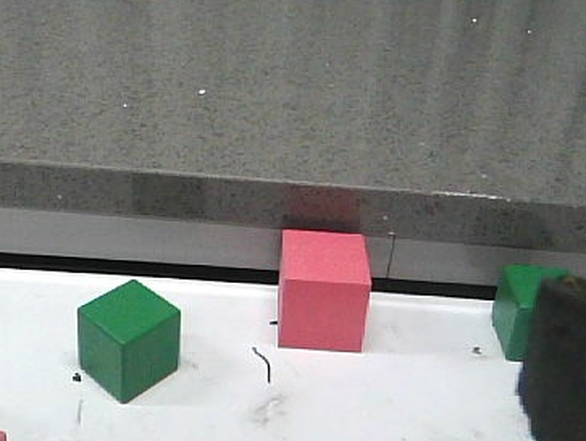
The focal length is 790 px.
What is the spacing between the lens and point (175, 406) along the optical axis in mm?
514

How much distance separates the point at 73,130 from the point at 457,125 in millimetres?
322

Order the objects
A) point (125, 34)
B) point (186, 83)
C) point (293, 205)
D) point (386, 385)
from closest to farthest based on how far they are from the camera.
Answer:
point (386, 385)
point (293, 205)
point (186, 83)
point (125, 34)

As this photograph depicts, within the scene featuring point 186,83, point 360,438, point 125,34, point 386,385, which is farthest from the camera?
point 125,34

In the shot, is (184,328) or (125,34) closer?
(184,328)

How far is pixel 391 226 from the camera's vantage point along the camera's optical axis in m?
0.598

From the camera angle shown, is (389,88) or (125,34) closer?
(389,88)

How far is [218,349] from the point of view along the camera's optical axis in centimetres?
56.1

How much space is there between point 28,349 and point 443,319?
0.983ft

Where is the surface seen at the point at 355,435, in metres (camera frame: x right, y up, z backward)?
(0.038, -0.131, -0.511)

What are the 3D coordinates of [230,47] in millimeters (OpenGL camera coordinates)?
(-64, 176, -795)

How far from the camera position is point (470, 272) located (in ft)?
2.049

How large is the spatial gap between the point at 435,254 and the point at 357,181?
0.283 feet

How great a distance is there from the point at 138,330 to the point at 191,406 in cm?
6.2

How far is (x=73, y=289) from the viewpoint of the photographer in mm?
597

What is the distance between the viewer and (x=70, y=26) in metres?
0.810

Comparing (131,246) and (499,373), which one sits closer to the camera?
(499,373)

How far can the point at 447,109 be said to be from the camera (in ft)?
2.336

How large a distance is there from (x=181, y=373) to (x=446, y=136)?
0.960 feet

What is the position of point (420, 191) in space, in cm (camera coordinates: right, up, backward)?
(9.3, 2.1, -58.2)

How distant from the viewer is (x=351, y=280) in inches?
21.24

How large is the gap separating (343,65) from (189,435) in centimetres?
41.8

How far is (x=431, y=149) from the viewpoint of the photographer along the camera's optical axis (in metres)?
0.640
